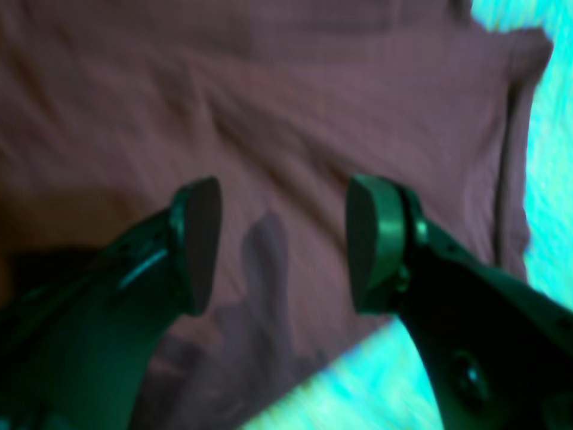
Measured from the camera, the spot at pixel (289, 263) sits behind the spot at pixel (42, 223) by 5.2 centimeters.
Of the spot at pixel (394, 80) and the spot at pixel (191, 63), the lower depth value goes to the spot at pixel (191, 63).
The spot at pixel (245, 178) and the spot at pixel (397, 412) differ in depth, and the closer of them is the spot at pixel (245, 178).
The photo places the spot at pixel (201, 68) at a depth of 18.3 centimeters.
